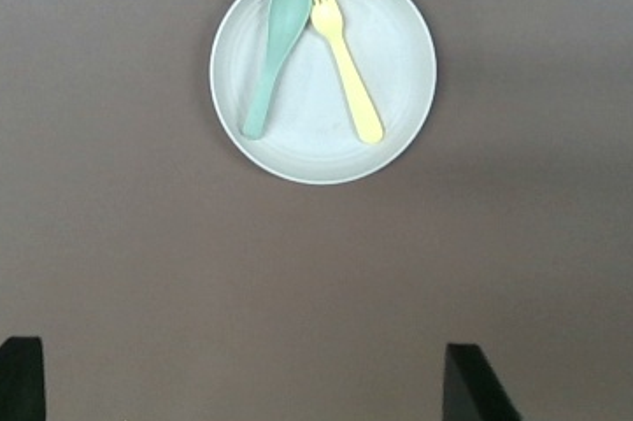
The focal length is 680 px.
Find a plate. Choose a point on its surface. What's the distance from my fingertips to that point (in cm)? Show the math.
Where the fingertips would meet: at (245, 382), depth ≈ 16.4 cm
Plate: at (307, 144), depth ≈ 63.2 cm
Ahead = object depth − fingertip depth = 63.2 − 16.4 = 46.8 cm
Right of the fingertips ≈ 2.9 cm
Down from the fingertips ≈ -4.4 cm
Straight-line distance = √(ahead² + right² + down²) = √(46.8² + 2.9² + (-4.4)²) = 47.1 cm
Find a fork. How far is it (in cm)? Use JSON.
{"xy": [327, 20], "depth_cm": 60.0}
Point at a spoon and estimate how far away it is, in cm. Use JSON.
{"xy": [291, 2], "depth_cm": 59.5}
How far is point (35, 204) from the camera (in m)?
0.65
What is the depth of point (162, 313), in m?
0.68
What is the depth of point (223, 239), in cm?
66.0
